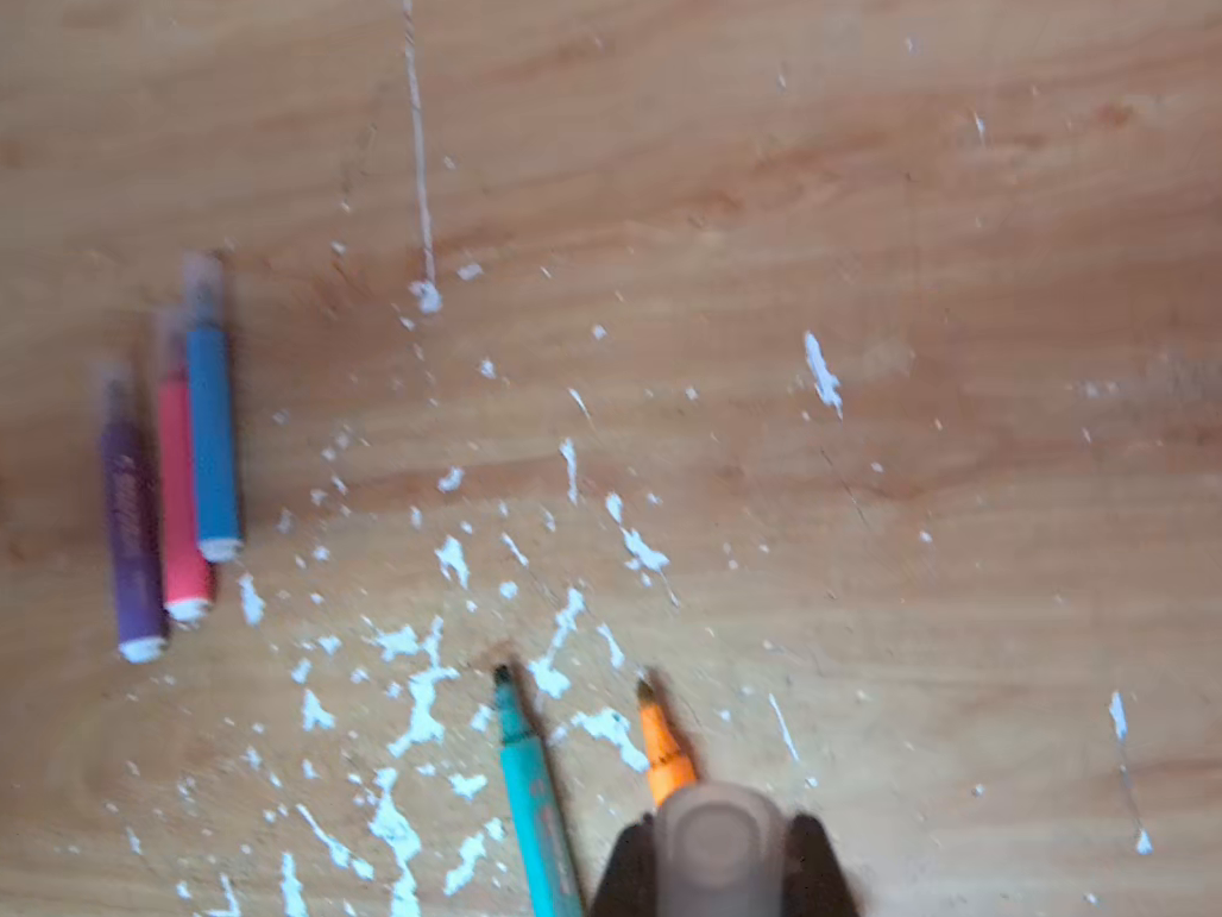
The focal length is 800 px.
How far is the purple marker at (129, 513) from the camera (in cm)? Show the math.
Physical size ≈ 13.8 cm
Edges: (115, 362), (144, 662)
Size in pixels = √((144 − 115)² + (662 − 362)²) = 301 px
Depth = focal length × physical size ÷ size in pixels = 800 × 13.8 ÷ 301 = 36.7 cm
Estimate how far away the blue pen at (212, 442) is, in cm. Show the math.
Physical size ≈ 13.8 cm
Edges: (199, 254), (221, 561)
Size in pixels = √((221 − 199)² + (561 − 254)²) = 308 px
Depth = focal length × physical size ÷ size in pixels = 800 × 13.8 ÷ 308 = 35.8 cm
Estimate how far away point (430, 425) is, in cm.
33.3
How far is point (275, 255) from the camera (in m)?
0.38
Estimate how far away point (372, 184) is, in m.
0.37
